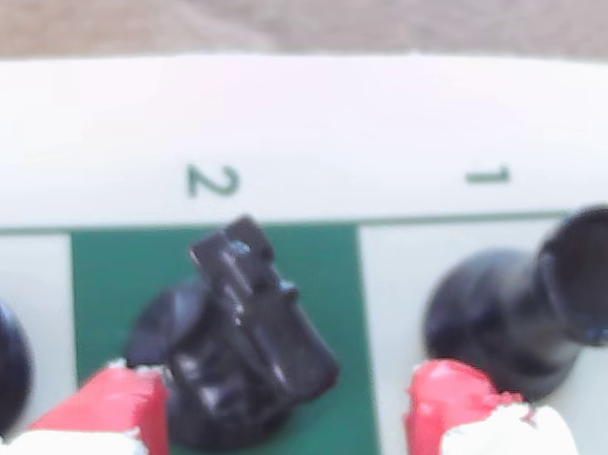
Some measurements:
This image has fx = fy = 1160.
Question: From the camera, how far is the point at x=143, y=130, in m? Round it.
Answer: Roughly 0.15 metres

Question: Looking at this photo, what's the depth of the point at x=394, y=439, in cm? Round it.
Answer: Roughly 14 centimetres

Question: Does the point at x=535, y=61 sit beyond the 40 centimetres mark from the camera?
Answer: No

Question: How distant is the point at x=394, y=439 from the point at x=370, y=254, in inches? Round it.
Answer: Roughly 1 inch

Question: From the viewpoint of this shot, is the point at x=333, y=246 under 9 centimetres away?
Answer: No

